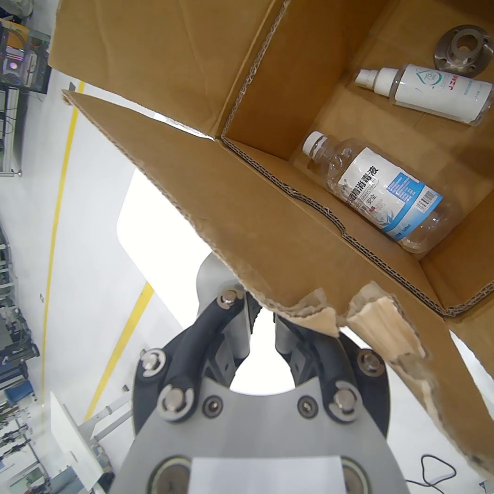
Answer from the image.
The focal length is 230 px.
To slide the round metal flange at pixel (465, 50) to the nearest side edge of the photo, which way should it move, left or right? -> Right.
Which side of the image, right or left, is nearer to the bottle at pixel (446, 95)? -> Right.
